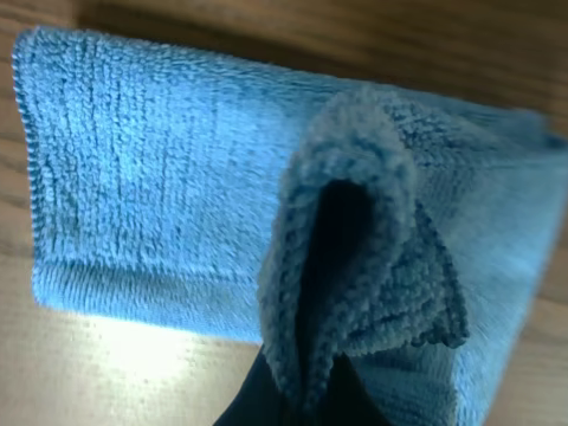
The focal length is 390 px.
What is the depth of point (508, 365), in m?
0.178
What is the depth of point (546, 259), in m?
0.163
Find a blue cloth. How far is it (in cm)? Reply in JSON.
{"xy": [195, 143], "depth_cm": 13.1}
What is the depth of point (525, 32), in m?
0.136
